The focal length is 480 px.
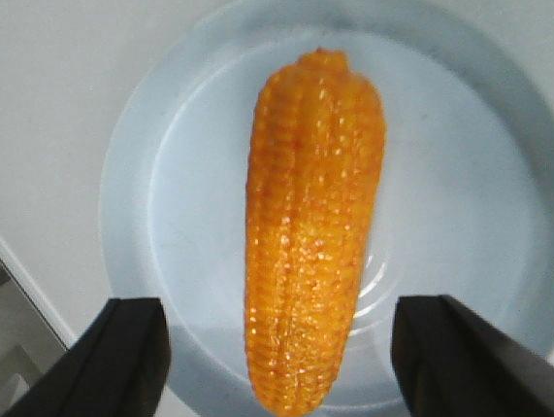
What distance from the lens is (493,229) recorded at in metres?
0.18

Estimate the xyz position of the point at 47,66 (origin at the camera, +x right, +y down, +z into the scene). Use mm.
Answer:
(-105, -64, 217)

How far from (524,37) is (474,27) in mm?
17

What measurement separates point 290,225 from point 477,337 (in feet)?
0.25

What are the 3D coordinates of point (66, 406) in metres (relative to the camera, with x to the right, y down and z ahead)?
(-0.033, 0.031, 0.075)

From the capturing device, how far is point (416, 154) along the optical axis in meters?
0.18

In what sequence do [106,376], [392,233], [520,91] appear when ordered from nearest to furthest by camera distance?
[106,376] → [520,91] → [392,233]

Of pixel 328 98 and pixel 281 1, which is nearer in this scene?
pixel 328 98

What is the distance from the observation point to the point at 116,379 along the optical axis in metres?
0.08

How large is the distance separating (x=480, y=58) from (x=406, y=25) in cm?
2.8

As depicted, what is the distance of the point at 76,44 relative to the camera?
0.21 metres

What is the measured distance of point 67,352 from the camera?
3.49 inches

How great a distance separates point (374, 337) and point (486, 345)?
0.393ft

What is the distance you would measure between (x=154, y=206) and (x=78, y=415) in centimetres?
14.9

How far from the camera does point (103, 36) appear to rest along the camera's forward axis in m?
0.21

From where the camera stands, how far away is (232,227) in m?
0.21

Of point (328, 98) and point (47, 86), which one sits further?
point (47, 86)

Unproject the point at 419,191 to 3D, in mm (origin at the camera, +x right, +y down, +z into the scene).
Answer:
(55, -7, 185)

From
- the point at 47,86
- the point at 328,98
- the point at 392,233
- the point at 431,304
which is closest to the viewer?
the point at 431,304

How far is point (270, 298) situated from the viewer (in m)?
0.17

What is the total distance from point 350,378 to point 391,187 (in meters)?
0.09

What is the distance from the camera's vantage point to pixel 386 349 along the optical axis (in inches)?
7.94

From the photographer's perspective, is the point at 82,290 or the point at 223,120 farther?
the point at 82,290
